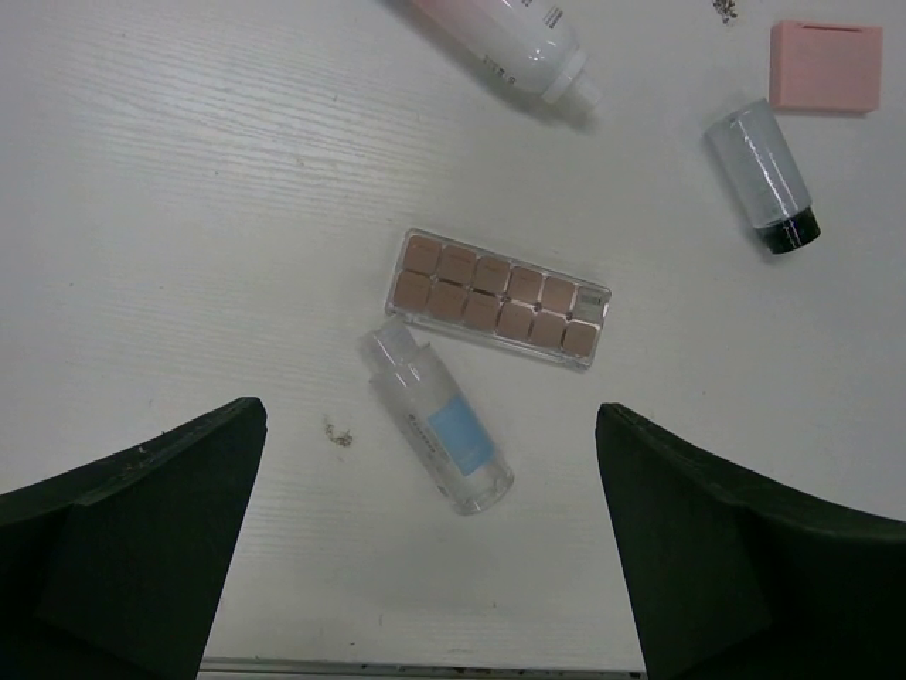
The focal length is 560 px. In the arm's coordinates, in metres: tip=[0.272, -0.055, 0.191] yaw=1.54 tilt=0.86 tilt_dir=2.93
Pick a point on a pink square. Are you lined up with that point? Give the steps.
Pink square: pixel (826, 64)
Spot straight below the gripper: (379, 367)
Gap right in the picture ≈ 0.287 m
Gap up in the picture ≈ 0.194 m
Picture right, in the arm's axes = (cos(yaw), sin(yaw)) = (cos(1.54), sin(1.54)) = (0.031, 1.000)
Picture up, in the arm's axes = (-sin(yaw), cos(yaw)) = (-1.000, 0.031)
Move = gap right × picture right + gap up × picture up = 0.287 × (0.031, 1.000) + 0.194 × (-1.000, 0.031) = (-0.185, 0.293) m
Goal = tip + move = (0.272, -0.055) + (-0.185, 0.293) = (0.087, 0.238) m
Length of the move = √((-0.185)² + 0.293²) = 0.347 m
Lined up (within 0.02 m)? 0.347 ≥ 0.02, so no
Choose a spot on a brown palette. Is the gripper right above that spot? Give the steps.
Brown palette: pixel (455, 286)
Spot straight below the gripper: (379, 367)
Gap right in the picture ≈ 0.044 m
Gap up in the picture ≈ 0.045 m
Picture right, in the arm's axes = (cos(yaw), sin(yaw)) = (cos(1.54), sin(1.54)) = (0.031, 1.000)
Picture up, in the arm's axes = (-sin(yaw), cos(yaw)) = (-1.000, 0.031)
Move = gap right × picture right + gap up × picture up = 0.044 × (0.031, 1.000) + 0.045 × (-1.000, 0.031) = (-0.044, 0.045) m
Goal = tip + move = (0.272, -0.055) + (-0.044, 0.045) = (0.228, -0.010) m
Length of the move = √((-0.044)² + 0.045²) = 0.063 m
Lined up (within 0.02 m)? 0.063 ≥ 0.02, so no
